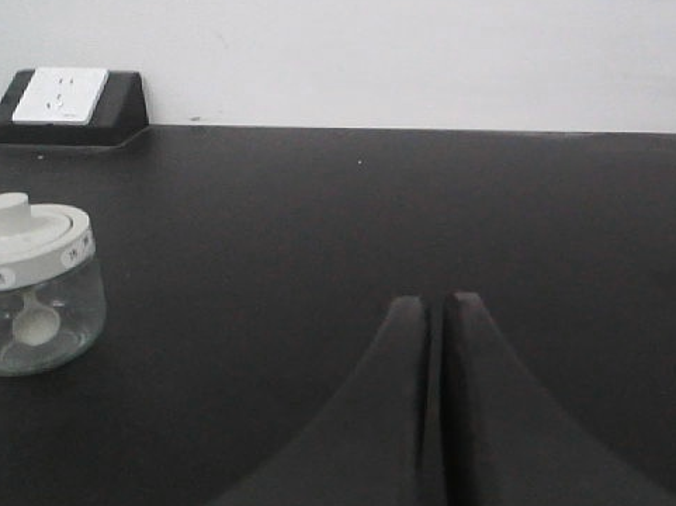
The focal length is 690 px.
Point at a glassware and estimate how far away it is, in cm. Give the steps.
Position in the image: (35, 287)
Edge pixels: (46, 204), (46, 370)
Size in pixels = 370 − 204 = 166 px
Actual size ≈ 9.9 cm
Depth = focal length × actual size ÷ size in pixels = 690 × 9.9 ÷ 166 = 41.2 cm
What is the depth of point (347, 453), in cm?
7.2
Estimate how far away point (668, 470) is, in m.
0.345
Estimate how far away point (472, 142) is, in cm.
82.5
